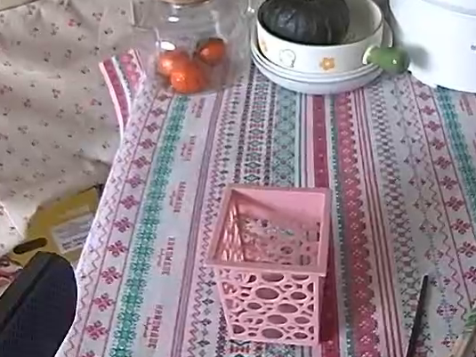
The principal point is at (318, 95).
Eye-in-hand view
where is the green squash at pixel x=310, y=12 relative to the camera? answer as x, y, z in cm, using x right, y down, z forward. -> (0.5, -10.2, 62.9)
